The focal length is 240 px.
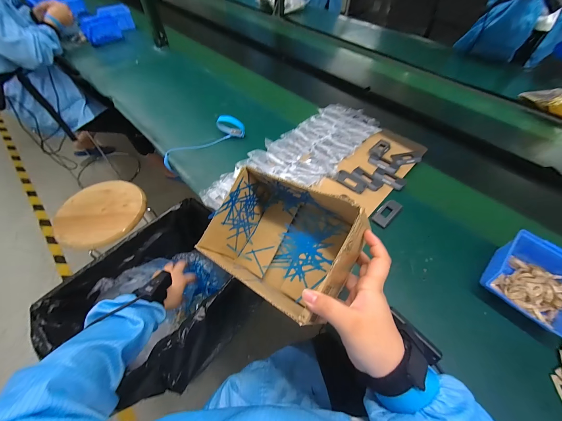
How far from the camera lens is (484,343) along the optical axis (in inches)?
15.01

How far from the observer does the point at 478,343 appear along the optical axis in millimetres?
383

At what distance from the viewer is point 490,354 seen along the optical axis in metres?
0.37

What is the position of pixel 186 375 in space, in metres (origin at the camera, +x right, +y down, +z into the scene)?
(-0.205, 0.358, 0.514)

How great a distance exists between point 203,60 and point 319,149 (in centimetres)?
64.7

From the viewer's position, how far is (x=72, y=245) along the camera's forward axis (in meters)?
0.79

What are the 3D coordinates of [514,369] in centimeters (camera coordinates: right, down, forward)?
(35.2, 24.0, 35.8)

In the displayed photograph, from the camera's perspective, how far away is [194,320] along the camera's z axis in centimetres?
51.4

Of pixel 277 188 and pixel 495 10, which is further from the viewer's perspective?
pixel 495 10

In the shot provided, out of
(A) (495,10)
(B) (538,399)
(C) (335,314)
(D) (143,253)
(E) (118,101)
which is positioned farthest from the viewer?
(A) (495,10)

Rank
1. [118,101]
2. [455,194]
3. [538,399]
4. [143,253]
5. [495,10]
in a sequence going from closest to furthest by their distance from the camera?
1. [538,399]
2. [455,194]
3. [143,253]
4. [118,101]
5. [495,10]

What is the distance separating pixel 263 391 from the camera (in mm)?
411

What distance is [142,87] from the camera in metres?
0.81

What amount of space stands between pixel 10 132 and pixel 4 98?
1.01m

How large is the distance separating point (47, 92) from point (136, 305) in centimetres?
109.5

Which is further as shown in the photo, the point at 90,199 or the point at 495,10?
the point at 495,10

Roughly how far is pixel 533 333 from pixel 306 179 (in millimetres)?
467

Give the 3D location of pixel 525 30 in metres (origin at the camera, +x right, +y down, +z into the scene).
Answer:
(0.962, -0.709, 0.936)

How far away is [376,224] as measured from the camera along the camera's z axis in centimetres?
49.5

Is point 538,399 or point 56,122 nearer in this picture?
point 538,399

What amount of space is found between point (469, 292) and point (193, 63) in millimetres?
1074

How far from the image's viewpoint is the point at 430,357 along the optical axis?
27.0cm

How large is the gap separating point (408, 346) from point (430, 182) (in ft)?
1.51
